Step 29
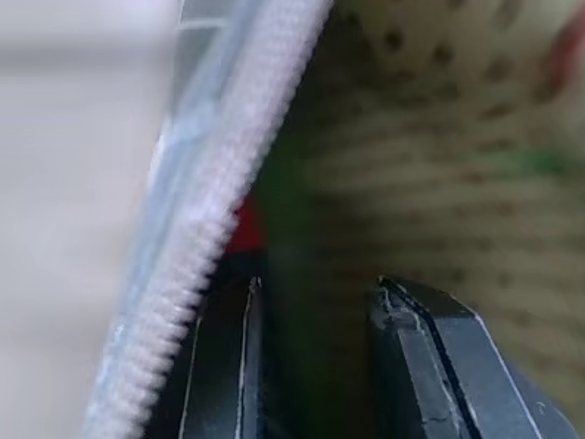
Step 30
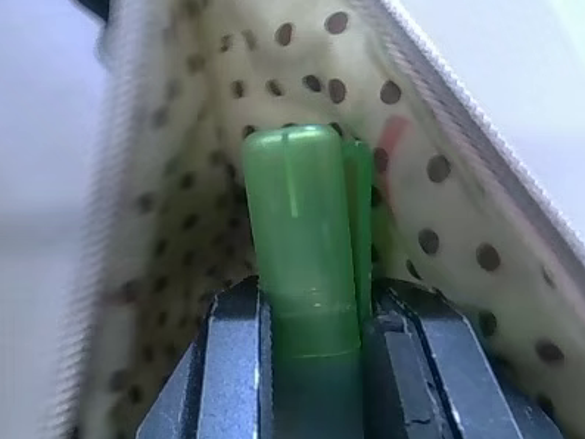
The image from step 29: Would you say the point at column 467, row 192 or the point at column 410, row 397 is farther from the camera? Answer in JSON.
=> {"value": "point at column 467, row 192"}
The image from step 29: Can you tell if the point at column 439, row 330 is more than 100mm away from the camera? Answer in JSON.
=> {"value": false}
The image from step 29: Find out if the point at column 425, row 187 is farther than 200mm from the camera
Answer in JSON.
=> {"value": false}
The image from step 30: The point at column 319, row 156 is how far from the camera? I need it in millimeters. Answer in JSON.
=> {"value_mm": 85}
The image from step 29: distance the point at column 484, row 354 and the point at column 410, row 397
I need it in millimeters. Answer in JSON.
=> {"value_mm": 11}
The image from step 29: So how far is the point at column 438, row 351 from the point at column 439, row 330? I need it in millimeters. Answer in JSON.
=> {"value_mm": 3}
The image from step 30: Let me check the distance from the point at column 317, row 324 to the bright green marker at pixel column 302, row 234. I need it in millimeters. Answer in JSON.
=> {"value_mm": 14}
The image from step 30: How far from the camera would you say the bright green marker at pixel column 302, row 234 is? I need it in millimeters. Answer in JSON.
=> {"value_mm": 87}
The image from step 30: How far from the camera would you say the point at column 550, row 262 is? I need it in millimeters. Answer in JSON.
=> {"value_mm": 72}
